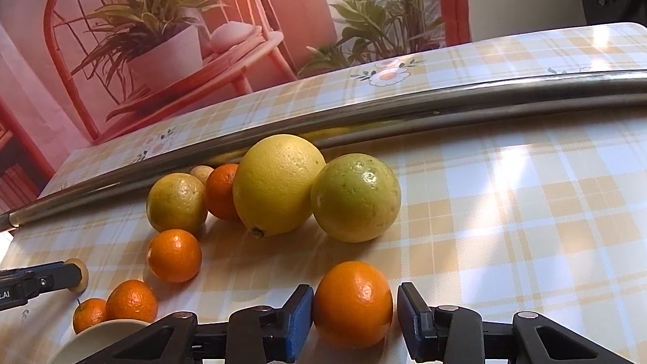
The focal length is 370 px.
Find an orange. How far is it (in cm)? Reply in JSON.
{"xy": [352, 304], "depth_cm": 12.7}
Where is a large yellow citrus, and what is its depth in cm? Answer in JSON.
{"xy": [275, 175], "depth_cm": 19.3}
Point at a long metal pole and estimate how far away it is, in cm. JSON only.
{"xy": [449, 106], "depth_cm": 23.0}
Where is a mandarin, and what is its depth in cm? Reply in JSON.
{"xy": [132, 300], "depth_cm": 18.6}
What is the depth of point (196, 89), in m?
0.611
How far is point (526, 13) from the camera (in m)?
1.079
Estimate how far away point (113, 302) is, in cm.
18.5
